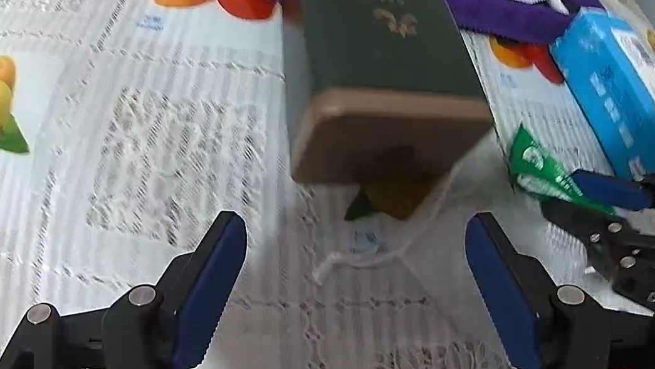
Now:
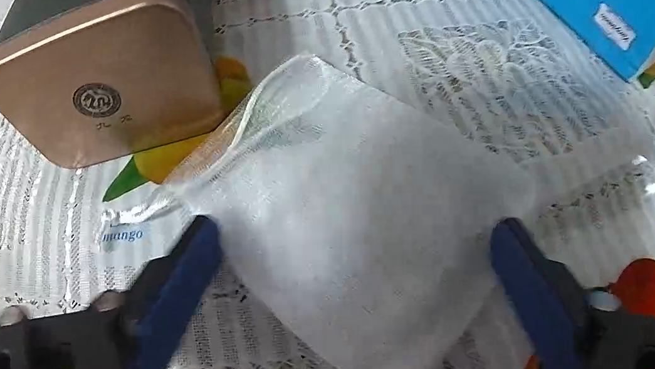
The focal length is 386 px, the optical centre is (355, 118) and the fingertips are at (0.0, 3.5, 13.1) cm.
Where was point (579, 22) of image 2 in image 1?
[617, 162]
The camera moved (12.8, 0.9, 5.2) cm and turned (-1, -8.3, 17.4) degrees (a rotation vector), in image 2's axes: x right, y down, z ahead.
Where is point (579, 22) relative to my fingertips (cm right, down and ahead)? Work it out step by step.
In image 1: (617, 162)
Lens distortion: too large to triangulate
Depth by eye ≈ 16.9 cm
Right of the camera ≈ 11.4 cm
Down from the camera ≈ -4.9 cm
Offset = (right, down, depth) − fingertips = (11.4, -4.9, 16.9) − (0.0, 3.5, 13.1) = (11.4, -8.4, 3.8) cm
Is that point where the fingertips would close? no
